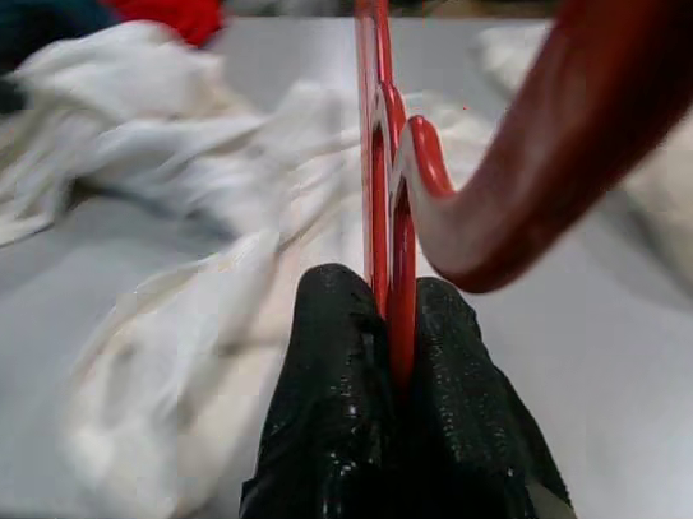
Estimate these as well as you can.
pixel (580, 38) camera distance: 46 mm.
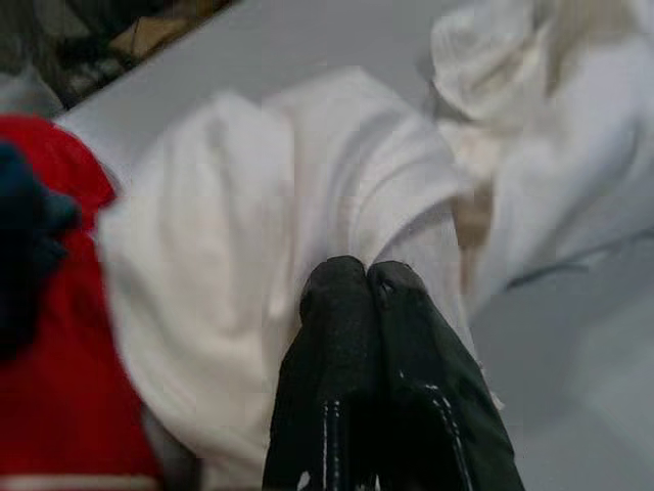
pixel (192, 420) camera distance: 121 mm.
